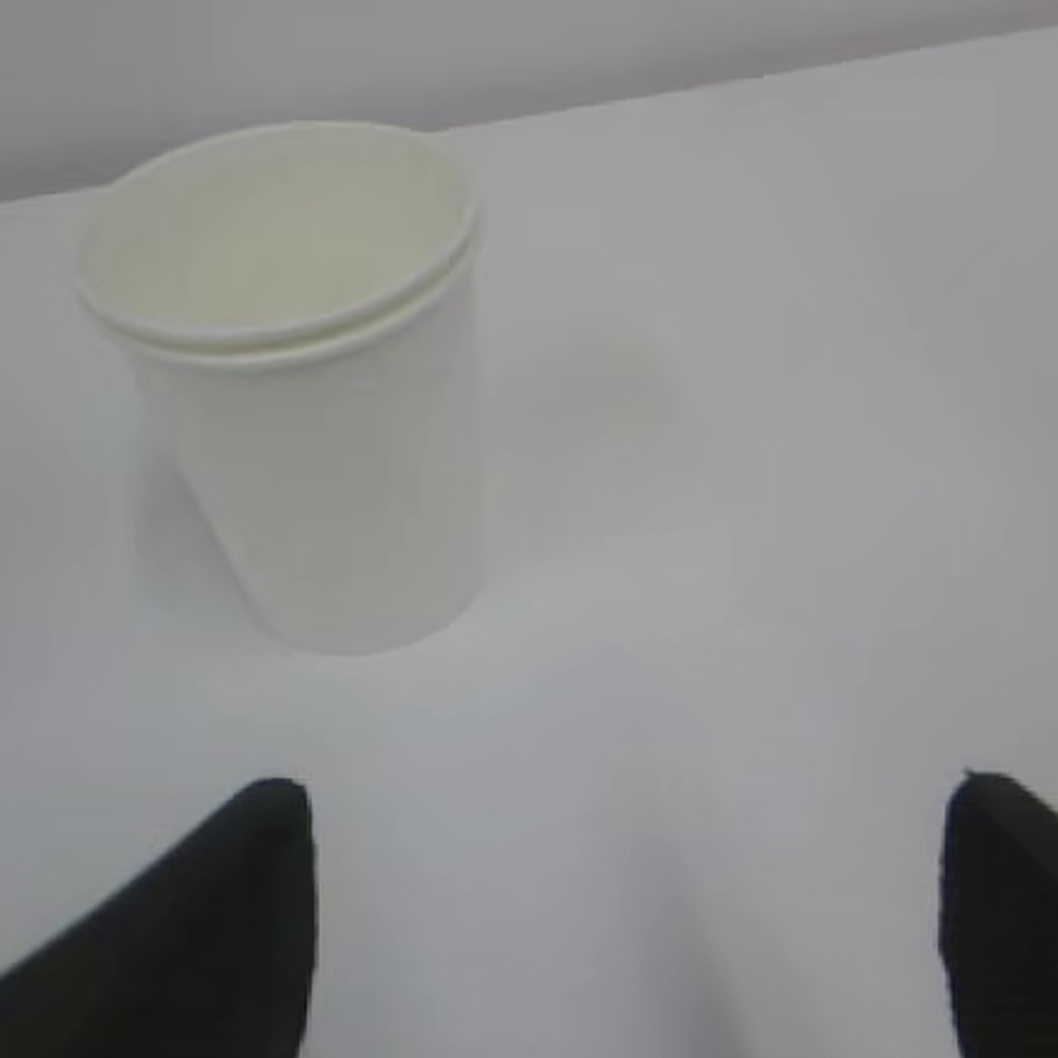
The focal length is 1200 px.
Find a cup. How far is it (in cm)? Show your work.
Location: (276, 271)
Opposite edges: (277, 126), (281, 634)
Size in the image = √((281 − 277)² + (634 − 126)²) = 508 px
Physical size ≈ 10.2 cm
Distance from the camera = focal length × physical size / size in the image = 1200 × 10.2 / 508 = 24.1 cm
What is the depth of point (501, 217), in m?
0.383
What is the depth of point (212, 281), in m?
0.233
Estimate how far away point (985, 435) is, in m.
0.291
